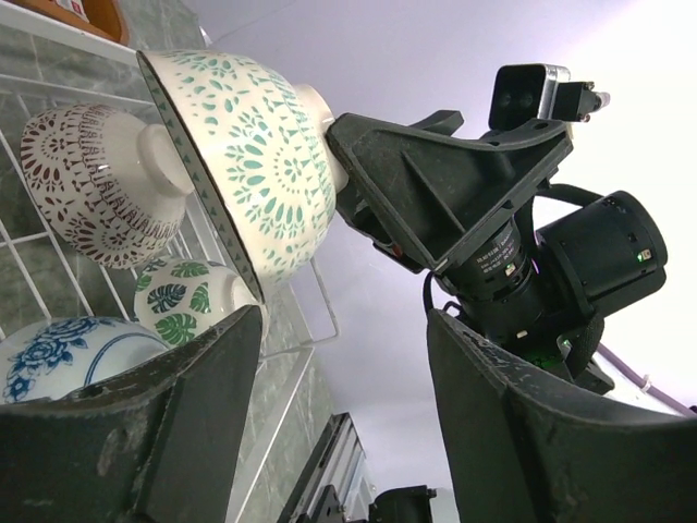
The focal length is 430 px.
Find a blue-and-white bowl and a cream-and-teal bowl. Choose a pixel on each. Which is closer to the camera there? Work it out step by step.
Blue-and-white bowl: at (51, 359), depth ≈ 18.4 cm
Cream-and-teal bowl: at (245, 130), depth ≈ 14.4 cm
Depths: 14.4 < 18.4
Closer to the camera: cream-and-teal bowl
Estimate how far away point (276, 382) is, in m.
0.551
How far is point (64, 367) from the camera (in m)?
0.182
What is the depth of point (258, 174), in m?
0.145
